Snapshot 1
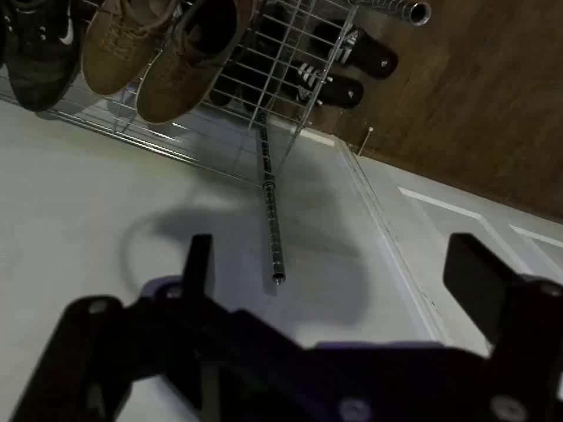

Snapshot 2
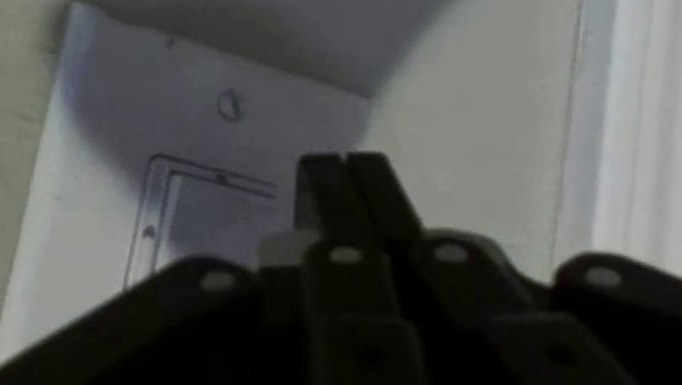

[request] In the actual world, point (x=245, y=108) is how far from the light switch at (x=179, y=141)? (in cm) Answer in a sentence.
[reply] The 3D distance between point (x=245, y=108) and the light switch at (x=179, y=141) comes to 2.0 centimeters.
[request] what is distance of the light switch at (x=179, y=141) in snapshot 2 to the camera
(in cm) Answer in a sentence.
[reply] Relative to the camera, the light switch at (x=179, y=141) in snapshot 2 sits at a depth of 20.9 centimeters.
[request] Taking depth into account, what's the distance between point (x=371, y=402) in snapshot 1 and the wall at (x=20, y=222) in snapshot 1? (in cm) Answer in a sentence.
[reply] Measured in 3D, the distance from point (x=371, y=402) in snapshot 1 to the wall at (x=20, y=222) in snapshot 1 is 59.6 centimeters.
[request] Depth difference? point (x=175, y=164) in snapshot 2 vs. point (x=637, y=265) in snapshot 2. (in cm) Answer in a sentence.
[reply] Behind point (x=637, y=265) in snapshot 2, at a greater camera distance, sits point (x=175, y=164) in snapshot 2, by 7.6 centimeters.
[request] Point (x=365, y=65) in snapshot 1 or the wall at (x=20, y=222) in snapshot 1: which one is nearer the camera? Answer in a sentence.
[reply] Point (x=365, y=65) in snapshot 1 and the wall at (x=20, y=222) in snapshot 1 differ in depth, and the closer of them is the wall at (x=20, y=222) in snapshot 1.
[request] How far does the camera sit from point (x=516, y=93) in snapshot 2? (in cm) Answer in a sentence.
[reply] The z-distance from the camera to point (x=516, y=93) in snapshot 2 is 27.9 centimeters.
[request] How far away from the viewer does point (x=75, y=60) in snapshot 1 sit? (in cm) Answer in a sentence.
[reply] The range from the camera to point (x=75, y=60) in snapshot 1 is 68.5 centimeters.
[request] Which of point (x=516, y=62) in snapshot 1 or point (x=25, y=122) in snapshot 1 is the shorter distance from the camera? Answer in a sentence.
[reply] Looking at point (x=516, y=62) in snapshot 1 and point (x=25, y=122) in snapshot 1, the camera sits closer to point (x=25, y=122) in snapshot 1.
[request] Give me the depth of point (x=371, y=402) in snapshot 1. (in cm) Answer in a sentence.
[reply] The distance between the lens and point (x=371, y=402) in snapshot 1 is 7.3 centimeters.
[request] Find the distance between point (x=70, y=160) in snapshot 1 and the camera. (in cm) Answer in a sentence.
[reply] The depth of point (x=70, y=160) in snapshot 1 is 71.6 centimeters.
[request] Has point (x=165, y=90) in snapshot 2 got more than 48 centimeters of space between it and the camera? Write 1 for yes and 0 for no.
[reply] 0
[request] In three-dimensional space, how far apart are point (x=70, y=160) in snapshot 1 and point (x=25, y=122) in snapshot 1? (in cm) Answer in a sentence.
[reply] As the crow flies, point (x=70, y=160) in snapshot 1 to point (x=25, y=122) in snapshot 1 is 14.0 centimeters.
